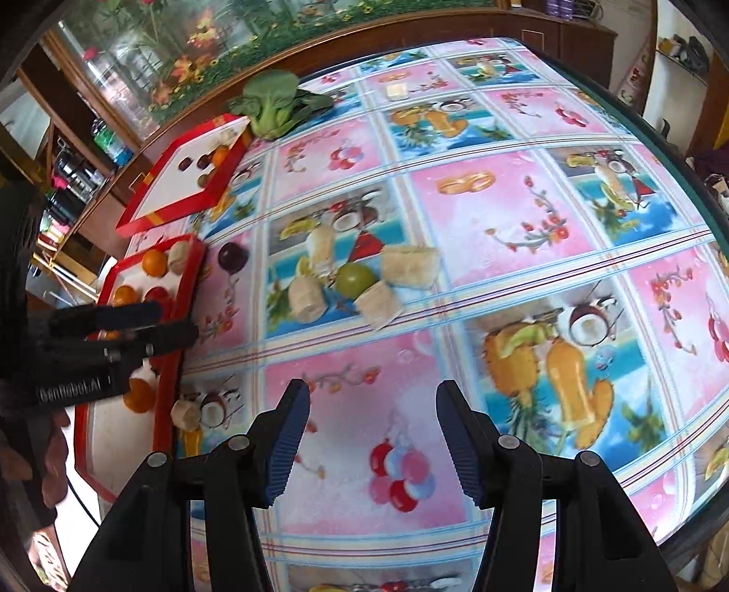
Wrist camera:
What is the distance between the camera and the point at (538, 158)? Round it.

0.23 m

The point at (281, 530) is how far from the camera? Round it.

0.15 m

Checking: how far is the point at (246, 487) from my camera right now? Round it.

0.06 m

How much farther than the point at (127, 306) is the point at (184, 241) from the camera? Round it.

0.10 m

